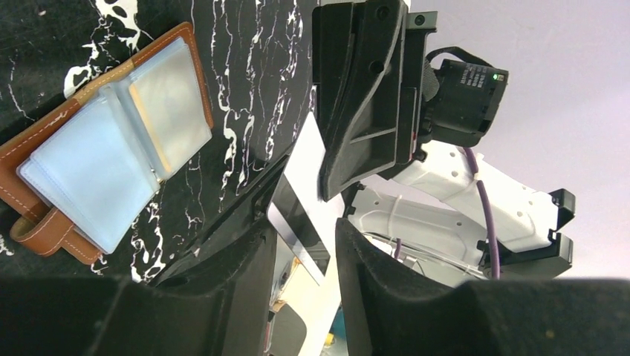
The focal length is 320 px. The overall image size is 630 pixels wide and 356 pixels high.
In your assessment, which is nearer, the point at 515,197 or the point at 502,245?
the point at 515,197

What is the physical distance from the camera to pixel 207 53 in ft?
0.897

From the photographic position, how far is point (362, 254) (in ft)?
0.309

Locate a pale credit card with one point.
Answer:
(304, 193)

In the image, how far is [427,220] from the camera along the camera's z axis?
459 millimetres

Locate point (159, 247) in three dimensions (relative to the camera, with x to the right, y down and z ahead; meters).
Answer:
(-0.145, 0.064, 0.310)

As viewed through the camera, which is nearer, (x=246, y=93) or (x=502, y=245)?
(x=246, y=93)

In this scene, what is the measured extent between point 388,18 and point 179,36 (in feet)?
0.473

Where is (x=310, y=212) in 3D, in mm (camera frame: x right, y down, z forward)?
(1, 15, 156)

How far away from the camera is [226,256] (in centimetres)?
9.3

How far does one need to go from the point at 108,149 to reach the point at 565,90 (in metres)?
0.718

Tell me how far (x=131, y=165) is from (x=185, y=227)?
0.132 meters

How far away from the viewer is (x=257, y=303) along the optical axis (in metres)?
0.092

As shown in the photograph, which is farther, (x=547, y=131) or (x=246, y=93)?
(x=547, y=131)

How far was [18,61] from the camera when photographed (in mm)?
149

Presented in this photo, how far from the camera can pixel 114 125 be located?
19.9 centimetres

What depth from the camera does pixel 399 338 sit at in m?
0.053

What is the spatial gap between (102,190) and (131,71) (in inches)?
3.05
